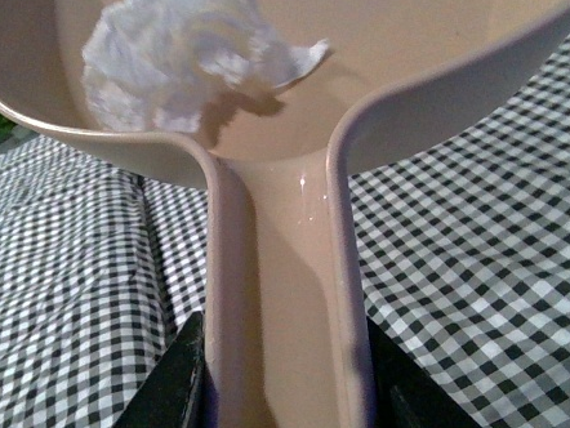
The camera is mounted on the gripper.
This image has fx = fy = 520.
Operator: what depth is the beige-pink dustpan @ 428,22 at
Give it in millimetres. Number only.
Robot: 186
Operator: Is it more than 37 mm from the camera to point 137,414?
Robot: Yes
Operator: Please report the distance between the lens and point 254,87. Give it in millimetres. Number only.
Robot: 184
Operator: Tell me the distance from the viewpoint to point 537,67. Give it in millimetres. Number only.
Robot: 120
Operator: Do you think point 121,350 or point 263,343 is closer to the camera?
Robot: point 263,343
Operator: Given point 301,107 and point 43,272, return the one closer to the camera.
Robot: point 301,107
